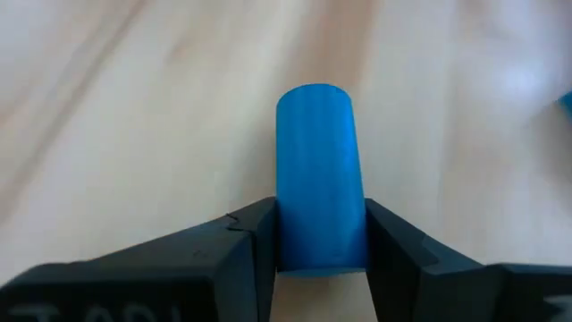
[request] If you stretched a string from pixel 433,131 straight to pixel 404,176, how long would it be? A rough figure will do. Spell it out.
[reply] three centimetres
[request] Estimate how far from the lens pixel 404,176 is. A rough figure will do. Spell it out.
[reply] twelve centimetres
[request] Is the distance from the camera to pixel 433,131 smaller than the distance from the camera to pixel 261,252? Reply YES or NO.
[reply] NO
[request] Distance from pixel 298,272 to pixel 273,162? A rough figure will do. Spell it out.
[reply] four centimetres
[request] what depth is pixel 235,100 at
A rough figure will do. Spell it out.
[reply] twelve centimetres
[request] please estimate depth for pixel 273,162
A rough figure will do. Spell it out.
[reply] eleven centimetres
[request] Estimate the true distance between pixel 235,100 and pixel 261,252. A rough figure will do. Spell it out.
[reply] seven centimetres
